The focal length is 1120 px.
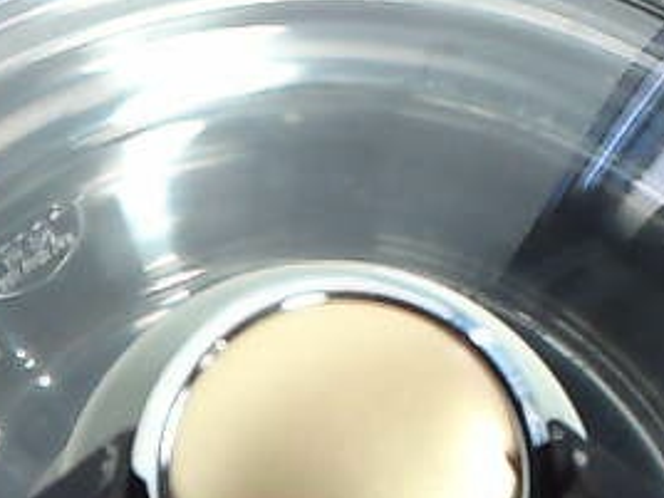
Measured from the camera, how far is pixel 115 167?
185mm

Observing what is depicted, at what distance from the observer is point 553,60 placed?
18.3 cm

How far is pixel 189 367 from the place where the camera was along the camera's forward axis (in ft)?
0.383

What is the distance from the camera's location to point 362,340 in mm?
116

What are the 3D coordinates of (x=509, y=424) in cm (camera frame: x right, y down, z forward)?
(1.8, 1.8, 11.3)

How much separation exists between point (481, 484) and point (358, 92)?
0.094 meters

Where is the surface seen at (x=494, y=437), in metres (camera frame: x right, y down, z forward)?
(0.016, 0.019, 0.112)

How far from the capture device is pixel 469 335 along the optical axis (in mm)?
117

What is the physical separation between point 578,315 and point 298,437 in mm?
88

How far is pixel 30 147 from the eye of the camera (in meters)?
0.180

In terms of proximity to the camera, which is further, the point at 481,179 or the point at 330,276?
the point at 481,179

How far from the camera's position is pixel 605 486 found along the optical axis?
11.1 centimetres

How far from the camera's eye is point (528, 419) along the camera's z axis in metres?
0.118

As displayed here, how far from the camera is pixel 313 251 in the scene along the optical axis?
19.4cm

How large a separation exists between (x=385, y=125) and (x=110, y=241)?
50 millimetres

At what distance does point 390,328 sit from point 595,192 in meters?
0.079

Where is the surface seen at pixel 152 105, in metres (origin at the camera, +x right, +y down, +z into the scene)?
(-0.030, -0.024, 0.185)

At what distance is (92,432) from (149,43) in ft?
0.240

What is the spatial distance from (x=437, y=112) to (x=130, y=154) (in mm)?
52
